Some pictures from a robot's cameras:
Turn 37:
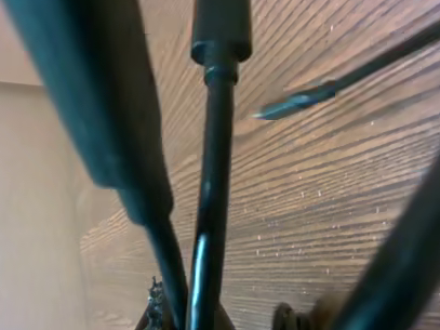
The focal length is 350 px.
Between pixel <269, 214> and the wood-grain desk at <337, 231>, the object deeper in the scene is pixel <269, 214>.
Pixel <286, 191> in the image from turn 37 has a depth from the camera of 223 mm.
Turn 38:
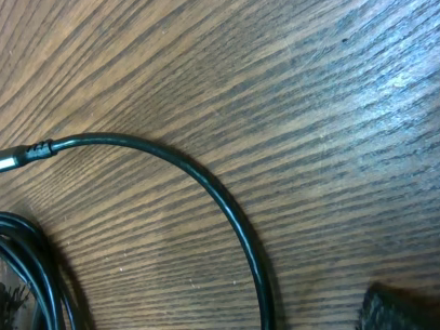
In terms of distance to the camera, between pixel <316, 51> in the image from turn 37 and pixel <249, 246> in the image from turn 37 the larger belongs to pixel <249, 246> in the image from turn 37.
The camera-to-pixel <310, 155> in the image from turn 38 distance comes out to 102 mm.
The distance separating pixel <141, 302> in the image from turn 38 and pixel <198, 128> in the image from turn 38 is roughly 87 mm.
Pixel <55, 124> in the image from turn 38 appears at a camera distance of 172 mm.
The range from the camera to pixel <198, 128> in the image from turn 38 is 123 mm.
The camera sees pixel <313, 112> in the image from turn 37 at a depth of 202 mm.
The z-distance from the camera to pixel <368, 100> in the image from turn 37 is 174 mm.
